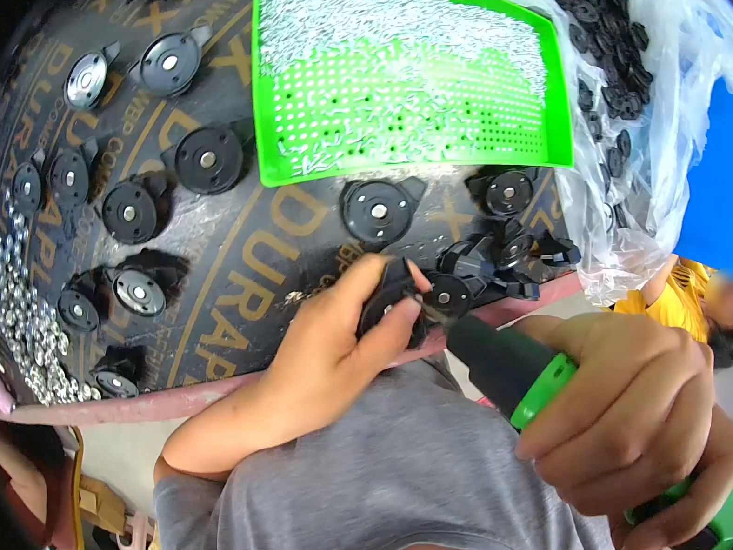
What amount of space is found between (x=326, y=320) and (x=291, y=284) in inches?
2.44

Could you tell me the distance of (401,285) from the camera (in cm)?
16.4

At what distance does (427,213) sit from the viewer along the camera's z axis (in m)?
0.209

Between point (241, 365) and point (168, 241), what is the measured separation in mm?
109

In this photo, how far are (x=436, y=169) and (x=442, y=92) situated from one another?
0.060 metres

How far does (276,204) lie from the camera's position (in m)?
0.178

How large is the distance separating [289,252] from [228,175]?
0.222ft

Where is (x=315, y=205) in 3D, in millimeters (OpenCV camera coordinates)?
(-34, -46, 186)

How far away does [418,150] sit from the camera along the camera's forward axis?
17.8 centimetres

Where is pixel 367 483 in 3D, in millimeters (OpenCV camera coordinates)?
(-2, 138, 153)

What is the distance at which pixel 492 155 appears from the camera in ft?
0.645

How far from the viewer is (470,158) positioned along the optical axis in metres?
0.192

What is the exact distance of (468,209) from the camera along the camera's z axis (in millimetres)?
218

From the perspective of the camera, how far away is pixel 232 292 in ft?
0.610

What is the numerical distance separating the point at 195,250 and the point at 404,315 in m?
0.144

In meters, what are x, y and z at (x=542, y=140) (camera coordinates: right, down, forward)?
(0.158, -0.124, 0.203)

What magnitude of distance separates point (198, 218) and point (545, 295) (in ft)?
1.089

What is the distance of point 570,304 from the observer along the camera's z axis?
0.280 m
